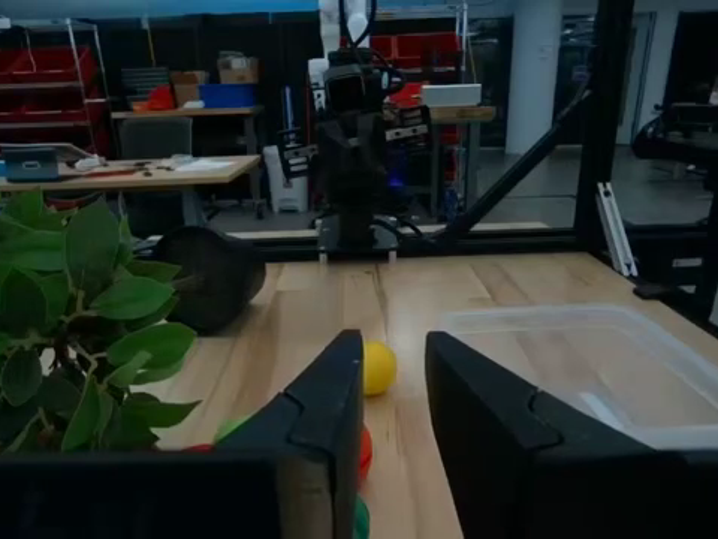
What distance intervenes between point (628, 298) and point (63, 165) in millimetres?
2411

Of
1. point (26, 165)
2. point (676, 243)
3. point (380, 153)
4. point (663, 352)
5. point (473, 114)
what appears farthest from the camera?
point (473, 114)

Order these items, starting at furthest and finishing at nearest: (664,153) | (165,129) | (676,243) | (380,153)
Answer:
(165,129), (664,153), (676,243), (380,153)

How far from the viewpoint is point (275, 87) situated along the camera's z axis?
459.1 cm

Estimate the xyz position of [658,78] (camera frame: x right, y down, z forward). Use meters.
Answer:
(2.979, -1.894, 4.830)

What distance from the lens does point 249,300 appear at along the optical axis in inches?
22.69

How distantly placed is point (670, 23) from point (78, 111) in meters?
5.62

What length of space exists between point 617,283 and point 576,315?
305mm

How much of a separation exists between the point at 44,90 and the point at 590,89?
4971mm

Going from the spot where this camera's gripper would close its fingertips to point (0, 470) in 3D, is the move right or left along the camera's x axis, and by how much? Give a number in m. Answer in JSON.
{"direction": "left", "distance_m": 0.035}

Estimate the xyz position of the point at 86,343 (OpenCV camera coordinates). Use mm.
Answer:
(-143, 39, 250)

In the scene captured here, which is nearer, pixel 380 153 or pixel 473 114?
pixel 380 153

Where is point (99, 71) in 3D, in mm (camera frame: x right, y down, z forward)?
(-2463, -1880, 4545)

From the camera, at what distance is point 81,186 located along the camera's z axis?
6.822 ft

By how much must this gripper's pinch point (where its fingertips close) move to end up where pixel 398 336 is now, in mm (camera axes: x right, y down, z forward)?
(34, 52, 418)

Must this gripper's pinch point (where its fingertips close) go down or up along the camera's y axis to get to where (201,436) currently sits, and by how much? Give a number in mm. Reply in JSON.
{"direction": "down", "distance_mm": 111}

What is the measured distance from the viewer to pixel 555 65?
4778 millimetres

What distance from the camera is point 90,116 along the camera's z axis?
14.181ft

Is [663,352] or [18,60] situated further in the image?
[18,60]

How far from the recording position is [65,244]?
0.26m

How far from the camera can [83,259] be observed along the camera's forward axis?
0.25 m

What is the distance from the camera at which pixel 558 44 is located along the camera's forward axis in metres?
4.74

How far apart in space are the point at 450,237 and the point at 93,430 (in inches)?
25.20

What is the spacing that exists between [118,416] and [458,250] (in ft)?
2.02

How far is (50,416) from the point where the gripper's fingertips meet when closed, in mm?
201

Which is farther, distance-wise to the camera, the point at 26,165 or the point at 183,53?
the point at 183,53

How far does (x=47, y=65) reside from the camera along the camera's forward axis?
4337mm
